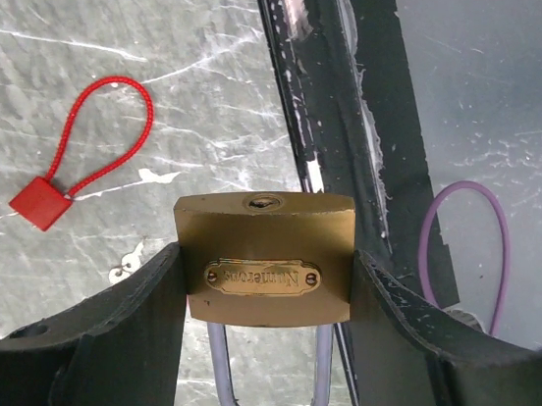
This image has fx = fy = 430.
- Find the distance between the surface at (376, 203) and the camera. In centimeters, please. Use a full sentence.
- From where the picture was taken, the surface at (376, 203) is about 40.4 cm away.
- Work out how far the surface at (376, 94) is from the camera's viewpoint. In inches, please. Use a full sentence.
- The depth of the surface at (376, 94) is 15.4 in.
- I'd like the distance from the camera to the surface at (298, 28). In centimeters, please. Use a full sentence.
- Seen from the camera, the surface at (298, 28) lies at a depth of 37.6 cm.
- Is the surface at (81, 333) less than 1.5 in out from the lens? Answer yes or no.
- No
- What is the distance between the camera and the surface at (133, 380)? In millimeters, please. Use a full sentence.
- From where the picture was taken, the surface at (133, 380) is about 87 mm away.
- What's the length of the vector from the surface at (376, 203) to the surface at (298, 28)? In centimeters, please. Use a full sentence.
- A straight line from the surface at (376, 203) to the surface at (298, 28) would be 17.5 cm long.
